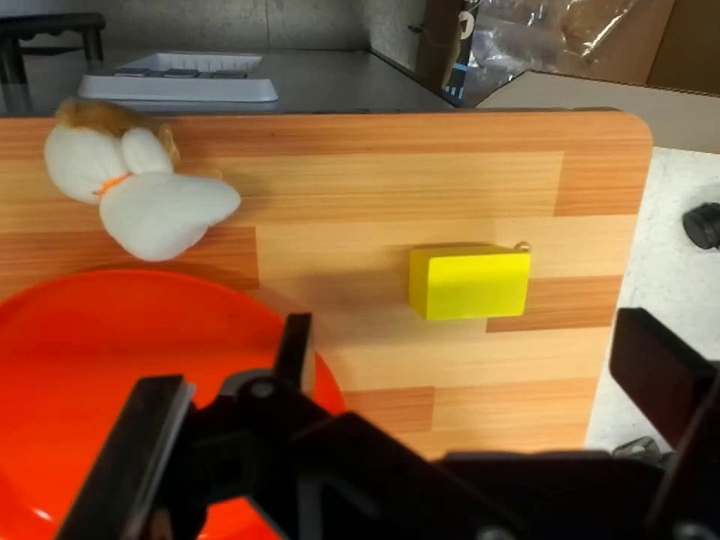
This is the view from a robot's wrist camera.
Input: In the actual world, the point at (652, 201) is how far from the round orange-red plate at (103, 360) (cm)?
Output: About 77.9 centimeters.
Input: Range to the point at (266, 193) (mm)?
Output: About 230 millimeters.
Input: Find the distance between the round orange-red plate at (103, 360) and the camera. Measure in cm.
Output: About 25.6 centimeters.
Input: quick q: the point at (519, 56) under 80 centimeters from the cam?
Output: Yes.
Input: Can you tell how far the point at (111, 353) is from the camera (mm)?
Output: About 255 millimeters.
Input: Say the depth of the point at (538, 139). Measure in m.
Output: About 0.229 meters.
